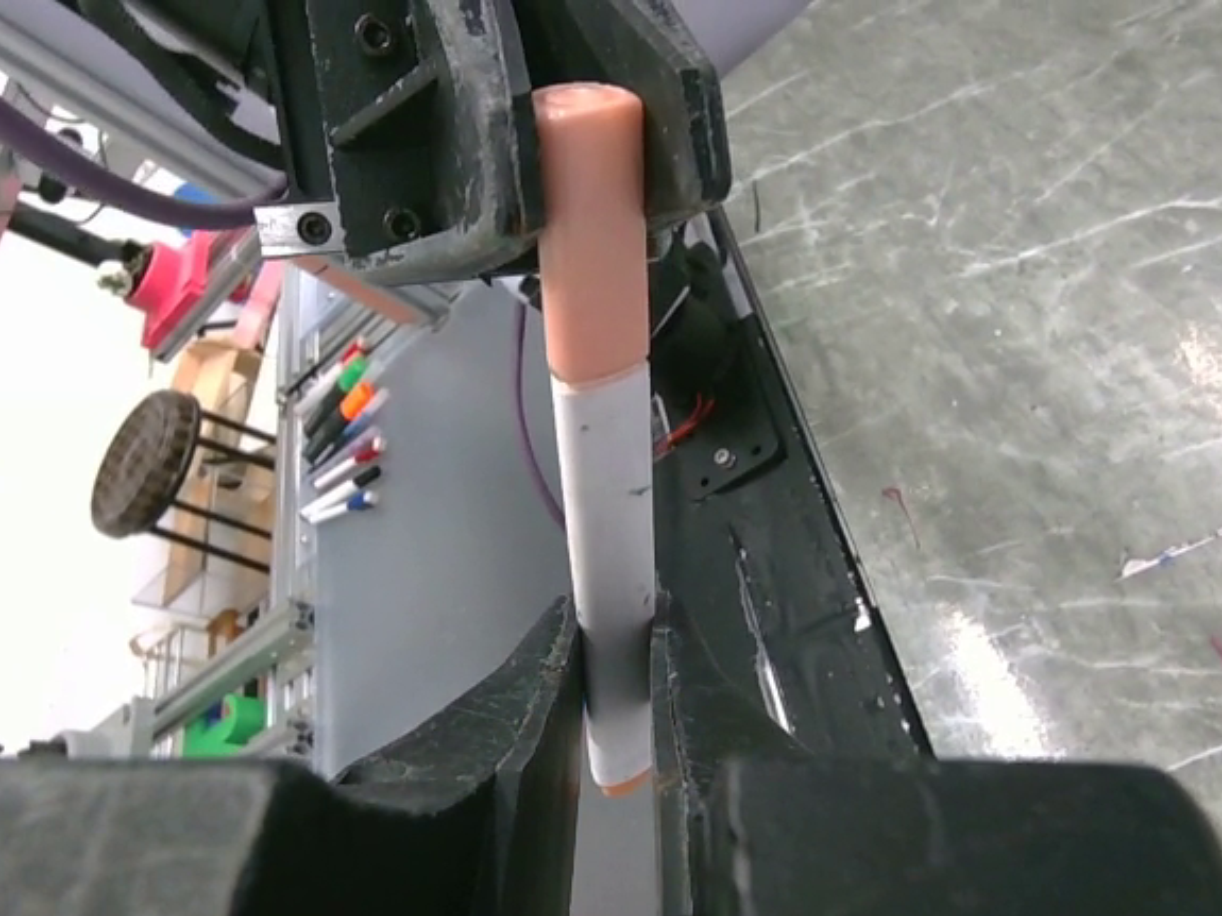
Operator: How wide is the salmon-orange cap, so I know how far to open the claw? Roughly is fine. Say it as you would aloud.
Robot: One centimetre.
Operator: How long would the salmon-orange cap be if I held it up to a ruler? Roughly is fine. Say it as you would aloud.
Robot: Three centimetres.
Operator: Between the white-barrelled pen at pixel (608, 500) and the salmon-orange cap at pixel (591, 215), how far is it? Roughly is fine. Say it as you would aloud.
Robot: Four centimetres.
Operator: What's the depth to the salmon-orange cap? Roughly is fine. Say it as you would aloud.
Robot: Nine centimetres.
